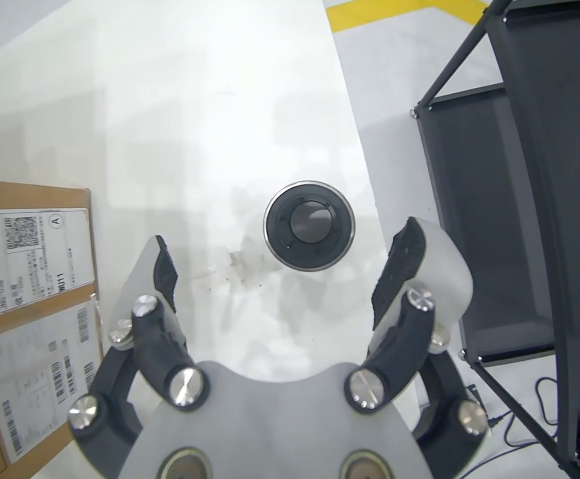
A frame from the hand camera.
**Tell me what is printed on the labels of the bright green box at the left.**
The box at the left is brown cardboard, not bright green, and its white labels carry barcodes and a square code.

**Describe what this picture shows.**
An open two-fingered gripper is over a white surface with a round, dark object that has a silver rim, with a labelled cardboard box on the left and a dark metal rack on the right.

**Are the camera and the white table near (200, 94) more than 80 millimetres apart?**
yes

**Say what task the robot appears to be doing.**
The gripper appears to be about to pick up a round object from a white surface.

**Work out how far the surface at (220, 335) is from the camera's viewpoint. (Unit: millimeters) Spell it out.**
two hundred twenty-one millimetres

**What depth does the camera see the dark metal rack near (524, 195) at in millimeters? Spell it out.**
six hundred thirty-nine millimetres

